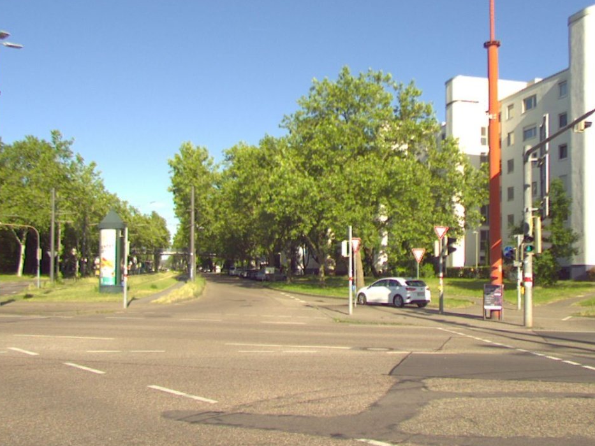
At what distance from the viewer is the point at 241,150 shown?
68.3 m

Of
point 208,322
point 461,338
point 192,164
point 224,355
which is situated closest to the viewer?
point 224,355

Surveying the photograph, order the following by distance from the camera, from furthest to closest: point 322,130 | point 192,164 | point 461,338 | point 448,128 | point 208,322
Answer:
point 448,128 → point 192,164 → point 322,130 → point 208,322 → point 461,338

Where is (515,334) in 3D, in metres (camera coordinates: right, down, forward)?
(6.71, 3.34, 19.44)

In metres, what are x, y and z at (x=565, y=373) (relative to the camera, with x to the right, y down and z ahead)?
(4.23, 2.30, 9.94)

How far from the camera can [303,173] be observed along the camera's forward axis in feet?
181

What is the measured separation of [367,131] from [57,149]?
30576 millimetres

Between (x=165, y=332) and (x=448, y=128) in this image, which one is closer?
(x=165, y=332)

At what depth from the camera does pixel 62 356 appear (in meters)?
12.7

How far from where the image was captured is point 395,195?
42.2m

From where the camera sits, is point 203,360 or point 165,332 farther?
point 165,332

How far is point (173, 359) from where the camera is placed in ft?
40.4

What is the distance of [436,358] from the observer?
1239cm

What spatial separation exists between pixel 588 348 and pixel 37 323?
19644 mm

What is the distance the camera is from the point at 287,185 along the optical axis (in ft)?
150

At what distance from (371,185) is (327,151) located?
6102 mm

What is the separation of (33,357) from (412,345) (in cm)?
853

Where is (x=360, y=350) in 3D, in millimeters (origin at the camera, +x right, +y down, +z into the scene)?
(1428, 2790, 14259)

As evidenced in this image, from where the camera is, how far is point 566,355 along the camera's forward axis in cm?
1271

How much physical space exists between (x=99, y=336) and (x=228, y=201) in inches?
1777

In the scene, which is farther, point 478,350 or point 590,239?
point 590,239

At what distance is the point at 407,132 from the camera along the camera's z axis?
45.1 meters

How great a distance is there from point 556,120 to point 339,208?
76.8 ft
